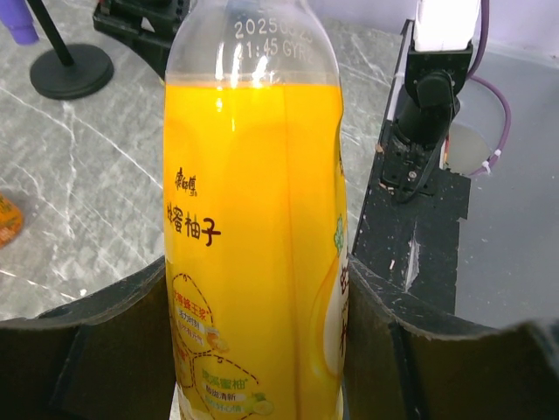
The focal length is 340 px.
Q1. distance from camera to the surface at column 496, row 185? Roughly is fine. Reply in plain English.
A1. Roughly 44 cm.

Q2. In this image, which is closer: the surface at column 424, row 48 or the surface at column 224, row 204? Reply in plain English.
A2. The nearer one is the surface at column 224, row 204.

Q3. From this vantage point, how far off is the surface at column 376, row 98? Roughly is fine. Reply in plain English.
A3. 52 cm.

